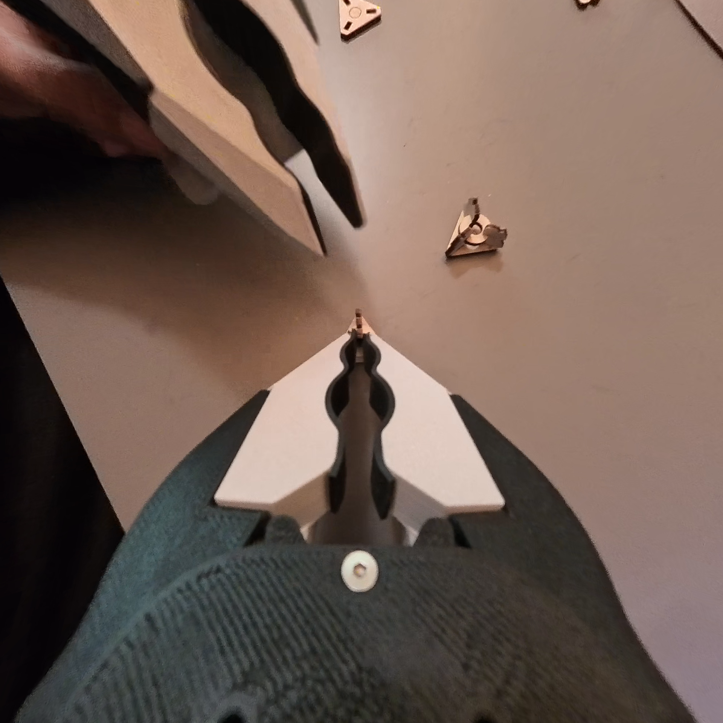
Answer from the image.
The surface at (x=98, y=305) is at a depth of 0.18 metres.
The surface at (x=78, y=218) is at a depth of 0.19 metres.
The surface at (x=110, y=453) is at a depth of 0.17 metres.
The surface at (x=430, y=623) is at a depth of 0.04 metres.
The surface at (x=48, y=73) is at a depth of 0.10 metres.
The surface at (x=211, y=28) is at a depth of 0.11 metres.
The distance of the surface at (x=211, y=28) from the surface at (x=110, y=453) is about 0.20 metres.
